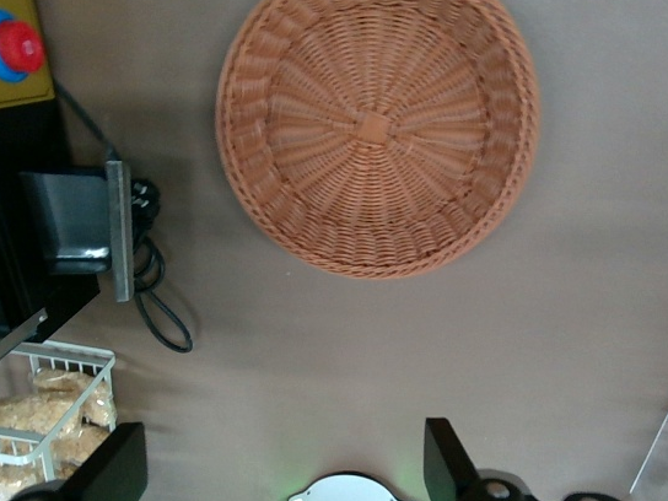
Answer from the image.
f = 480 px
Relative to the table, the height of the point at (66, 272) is 2.7 inches.
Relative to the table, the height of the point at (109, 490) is 16.5 inches.
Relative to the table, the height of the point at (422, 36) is 0.6 inches.
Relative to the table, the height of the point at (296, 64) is 0.6 inches.
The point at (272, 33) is 1.5 inches above the table.
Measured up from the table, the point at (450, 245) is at 2.1 inches.
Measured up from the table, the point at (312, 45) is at 0.6 inches.
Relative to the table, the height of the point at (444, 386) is 0.0 inches.
